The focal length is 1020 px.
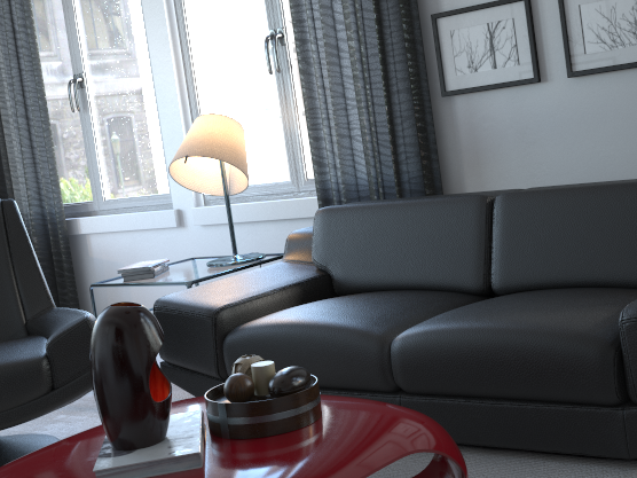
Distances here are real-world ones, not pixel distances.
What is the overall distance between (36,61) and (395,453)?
4.05 meters

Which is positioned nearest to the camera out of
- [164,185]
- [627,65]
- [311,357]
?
[311,357]

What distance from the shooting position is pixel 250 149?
4.77m

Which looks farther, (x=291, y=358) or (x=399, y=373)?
(x=291, y=358)

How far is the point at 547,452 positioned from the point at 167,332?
129 cm

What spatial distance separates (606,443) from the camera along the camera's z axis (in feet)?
7.81

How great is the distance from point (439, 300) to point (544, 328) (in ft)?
2.12

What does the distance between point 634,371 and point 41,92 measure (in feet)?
13.0

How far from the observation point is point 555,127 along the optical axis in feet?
12.2

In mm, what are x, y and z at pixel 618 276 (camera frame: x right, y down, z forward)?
(849, 107, 2859)

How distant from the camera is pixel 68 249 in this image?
551 centimetres

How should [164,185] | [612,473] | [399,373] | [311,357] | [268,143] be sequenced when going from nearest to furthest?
[612,473]
[399,373]
[311,357]
[268,143]
[164,185]

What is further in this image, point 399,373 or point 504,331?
point 399,373

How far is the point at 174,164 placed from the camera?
13.3 ft

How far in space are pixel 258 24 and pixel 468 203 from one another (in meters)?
1.80

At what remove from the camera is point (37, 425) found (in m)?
3.66

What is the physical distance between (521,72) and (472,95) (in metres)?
0.24

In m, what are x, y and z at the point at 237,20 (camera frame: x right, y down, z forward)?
(-0.37, -1.01, 4.68)

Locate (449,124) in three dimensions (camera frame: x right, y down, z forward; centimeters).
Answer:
(52, -45, 400)

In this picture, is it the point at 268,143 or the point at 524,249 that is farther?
the point at 268,143

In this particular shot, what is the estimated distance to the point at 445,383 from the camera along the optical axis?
262 centimetres

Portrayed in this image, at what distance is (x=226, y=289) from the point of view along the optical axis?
3373 mm

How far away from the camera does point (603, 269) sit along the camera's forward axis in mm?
2890
